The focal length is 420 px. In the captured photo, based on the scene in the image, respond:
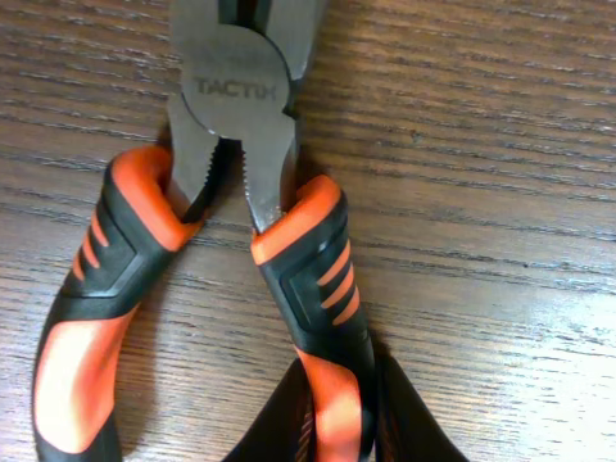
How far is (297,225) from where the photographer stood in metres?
0.072

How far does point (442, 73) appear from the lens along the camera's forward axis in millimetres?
71

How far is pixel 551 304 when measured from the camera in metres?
0.084

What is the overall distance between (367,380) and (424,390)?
2.2 cm

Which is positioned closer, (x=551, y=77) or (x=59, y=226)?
(x=551, y=77)

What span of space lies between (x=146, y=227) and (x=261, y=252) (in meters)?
0.020

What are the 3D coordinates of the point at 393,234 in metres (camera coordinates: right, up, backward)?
(0.017, -0.001, -0.083)

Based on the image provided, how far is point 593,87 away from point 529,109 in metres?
0.011

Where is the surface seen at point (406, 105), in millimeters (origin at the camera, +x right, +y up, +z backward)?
(18, 23, -74)

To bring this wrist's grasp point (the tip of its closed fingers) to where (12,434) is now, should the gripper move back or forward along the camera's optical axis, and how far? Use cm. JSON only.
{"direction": "forward", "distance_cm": 2.1}

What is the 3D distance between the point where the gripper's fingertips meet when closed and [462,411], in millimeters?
31

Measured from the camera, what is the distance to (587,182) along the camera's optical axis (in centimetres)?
7.4

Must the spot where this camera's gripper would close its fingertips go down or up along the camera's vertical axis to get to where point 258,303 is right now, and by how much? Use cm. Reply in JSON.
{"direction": "up", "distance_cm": 1.8}

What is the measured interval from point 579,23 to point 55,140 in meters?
0.097

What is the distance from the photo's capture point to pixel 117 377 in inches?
4.11

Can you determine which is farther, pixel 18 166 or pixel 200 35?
pixel 18 166

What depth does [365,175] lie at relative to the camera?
79 mm

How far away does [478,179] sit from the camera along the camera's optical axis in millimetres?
77

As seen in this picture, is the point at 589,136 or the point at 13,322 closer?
the point at 589,136

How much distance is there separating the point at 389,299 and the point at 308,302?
0.021m

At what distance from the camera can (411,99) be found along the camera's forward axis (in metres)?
0.073

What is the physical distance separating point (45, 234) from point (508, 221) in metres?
0.095

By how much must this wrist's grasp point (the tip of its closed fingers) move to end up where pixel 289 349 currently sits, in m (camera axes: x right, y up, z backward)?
(-0.013, 0.007, -0.001)

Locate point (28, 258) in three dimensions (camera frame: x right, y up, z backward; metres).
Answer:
(-0.059, -0.006, -0.095)

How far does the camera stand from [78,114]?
8.2 cm
